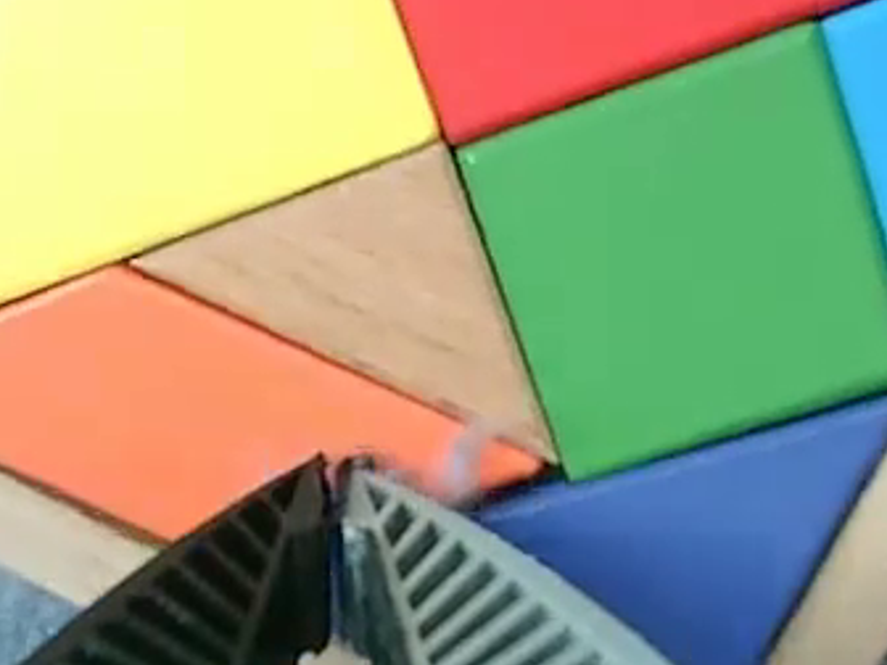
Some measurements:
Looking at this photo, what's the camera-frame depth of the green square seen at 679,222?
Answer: around 11.5 centimetres
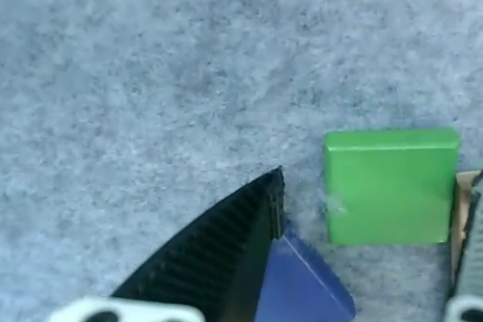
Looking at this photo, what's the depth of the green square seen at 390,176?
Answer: around 11.7 centimetres
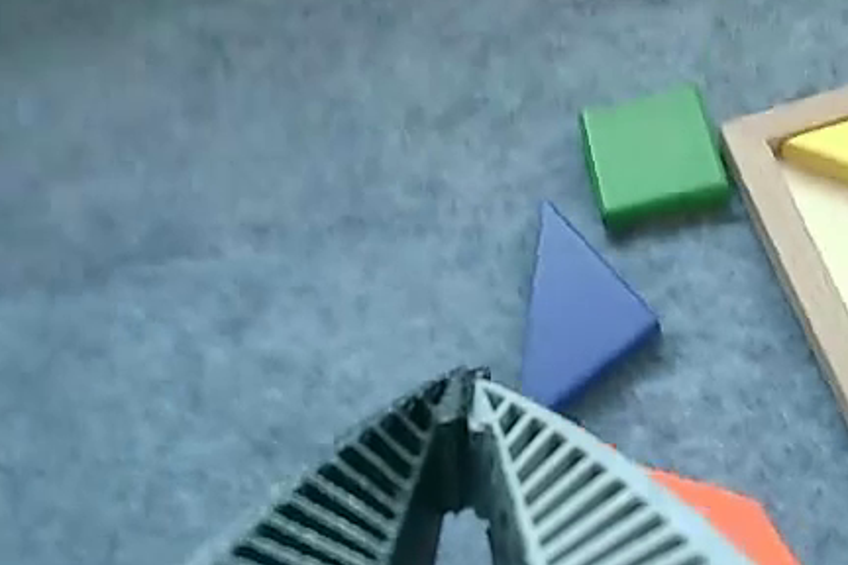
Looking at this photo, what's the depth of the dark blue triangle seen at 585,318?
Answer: around 22.7 centimetres
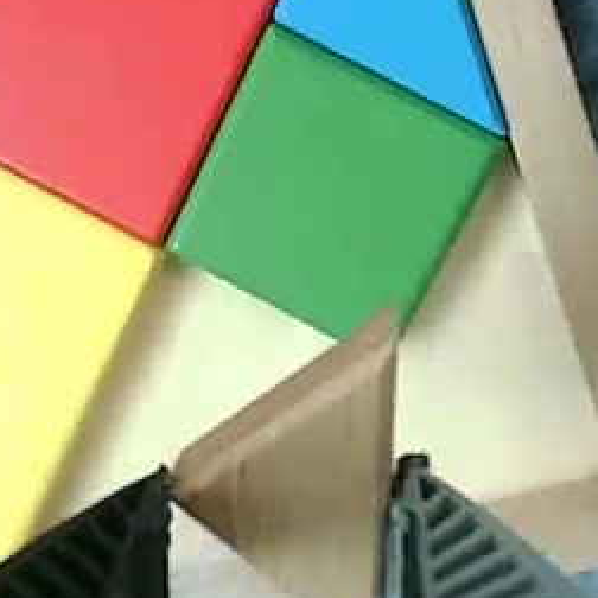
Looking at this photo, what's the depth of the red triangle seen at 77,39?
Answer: around 14.6 centimetres
